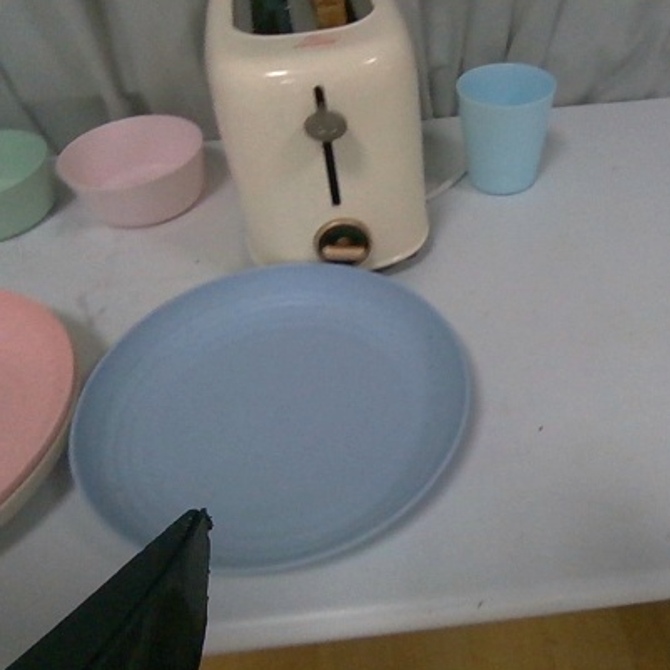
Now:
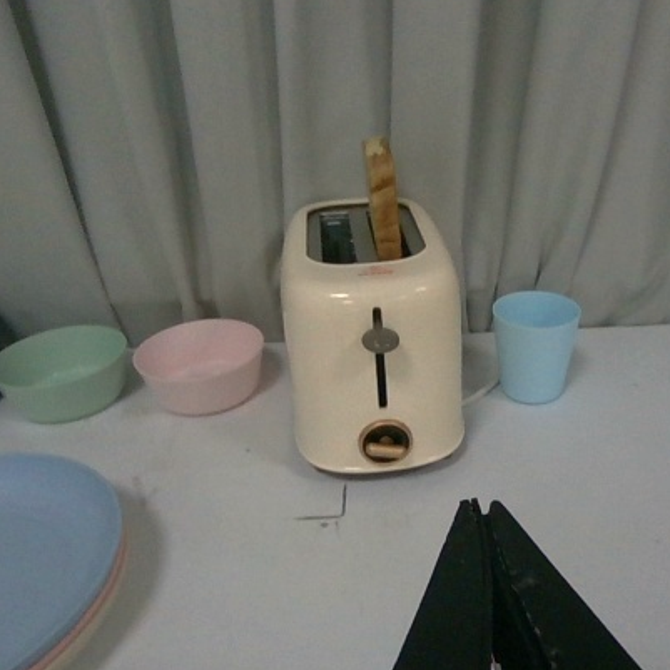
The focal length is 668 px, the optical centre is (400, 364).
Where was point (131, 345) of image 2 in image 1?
[53, 150]
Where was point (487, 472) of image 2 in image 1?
[456, 271]
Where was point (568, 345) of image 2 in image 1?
[542, 125]
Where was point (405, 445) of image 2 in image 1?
[364, 245]
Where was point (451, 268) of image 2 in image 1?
[405, 34]
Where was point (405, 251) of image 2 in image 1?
[350, 15]
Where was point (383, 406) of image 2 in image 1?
[337, 203]
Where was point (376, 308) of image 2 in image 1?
[318, 86]
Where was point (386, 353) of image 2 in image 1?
[334, 140]
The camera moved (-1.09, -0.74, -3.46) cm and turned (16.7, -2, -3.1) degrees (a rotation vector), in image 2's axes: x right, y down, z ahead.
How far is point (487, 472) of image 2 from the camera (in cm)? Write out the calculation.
In image 1: (456, 271)
Lens distortion: small
Corrected for the turn = (456, 271) rotated by (-16.7, 2, 3.1) degrees = (480, 471)
Parallax in x = 480 - 487 = -7 px, too small to triangulate
Estimated depth ≈ 52.4 cm
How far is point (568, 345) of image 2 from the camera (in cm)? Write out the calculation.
In image 1: (542, 125)
Lens distortion: small
Corrected for the turn = (542, 125) rotated by (-16.7, 2, 3.1) degrees = (565, 336)
Parallax in y = 336 - 345 = -9 px, too small to triangulate
Estimated depth ≈ 57.8 cm
